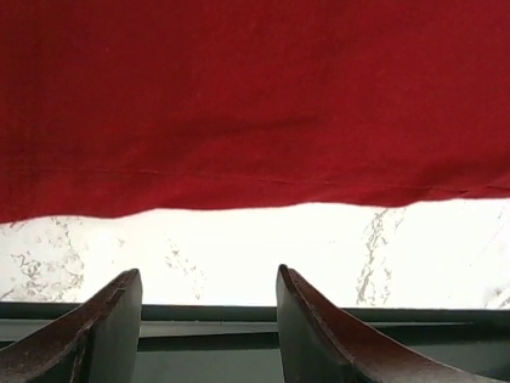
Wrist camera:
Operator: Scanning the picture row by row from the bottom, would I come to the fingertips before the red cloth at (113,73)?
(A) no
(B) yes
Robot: B
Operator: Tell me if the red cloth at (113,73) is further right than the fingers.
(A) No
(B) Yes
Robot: A
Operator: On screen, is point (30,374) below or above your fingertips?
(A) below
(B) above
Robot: A
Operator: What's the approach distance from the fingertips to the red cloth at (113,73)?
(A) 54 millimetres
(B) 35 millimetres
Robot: A
